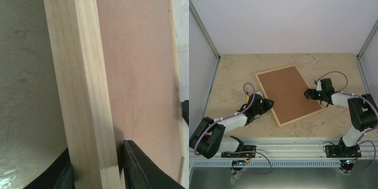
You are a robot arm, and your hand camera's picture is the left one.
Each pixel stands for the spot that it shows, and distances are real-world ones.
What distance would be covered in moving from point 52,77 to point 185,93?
400 mm

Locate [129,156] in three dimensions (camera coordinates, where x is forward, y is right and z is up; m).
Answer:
(0.076, 0.017, -0.031)

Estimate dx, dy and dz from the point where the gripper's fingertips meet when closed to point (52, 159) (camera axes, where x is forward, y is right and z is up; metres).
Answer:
(0.035, -0.041, -0.020)

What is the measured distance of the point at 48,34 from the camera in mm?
130

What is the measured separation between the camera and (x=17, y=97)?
0.112m

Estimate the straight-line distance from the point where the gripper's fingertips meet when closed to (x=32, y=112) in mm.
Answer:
62

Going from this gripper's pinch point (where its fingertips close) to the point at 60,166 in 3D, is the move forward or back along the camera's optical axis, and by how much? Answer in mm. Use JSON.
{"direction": "back", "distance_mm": 31}

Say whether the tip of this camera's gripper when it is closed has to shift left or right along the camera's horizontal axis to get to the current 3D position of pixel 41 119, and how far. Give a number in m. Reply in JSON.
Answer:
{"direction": "left", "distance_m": 0.048}

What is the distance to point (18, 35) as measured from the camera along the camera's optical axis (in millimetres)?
114

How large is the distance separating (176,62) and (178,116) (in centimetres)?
12.8

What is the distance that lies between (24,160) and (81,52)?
95mm

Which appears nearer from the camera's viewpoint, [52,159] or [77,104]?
[77,104]

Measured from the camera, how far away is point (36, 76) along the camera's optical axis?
0.402ft

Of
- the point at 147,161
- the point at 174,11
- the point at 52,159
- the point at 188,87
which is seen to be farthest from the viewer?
the point at 188,87

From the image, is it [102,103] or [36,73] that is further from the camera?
[36,73]

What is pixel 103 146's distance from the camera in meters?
0.069

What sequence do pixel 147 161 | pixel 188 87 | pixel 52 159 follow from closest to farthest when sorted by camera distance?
1. pixel 147 161
2. pixel 52 159
3. pixel 188 87

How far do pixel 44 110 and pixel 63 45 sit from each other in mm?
74

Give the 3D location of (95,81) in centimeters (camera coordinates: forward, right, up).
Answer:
(6.8, 0.0, 0.6)

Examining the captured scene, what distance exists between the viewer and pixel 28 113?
4.63 inches

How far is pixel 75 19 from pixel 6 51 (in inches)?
2.72

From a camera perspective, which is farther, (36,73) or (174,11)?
(174,11)

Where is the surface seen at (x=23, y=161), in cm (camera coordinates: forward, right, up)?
(11.4, -5.2, -4.9)

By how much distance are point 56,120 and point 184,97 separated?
0.391 metres

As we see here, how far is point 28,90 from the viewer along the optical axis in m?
0.118

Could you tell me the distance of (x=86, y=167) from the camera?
0.068 meters

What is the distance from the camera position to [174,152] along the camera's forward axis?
1.023 feet
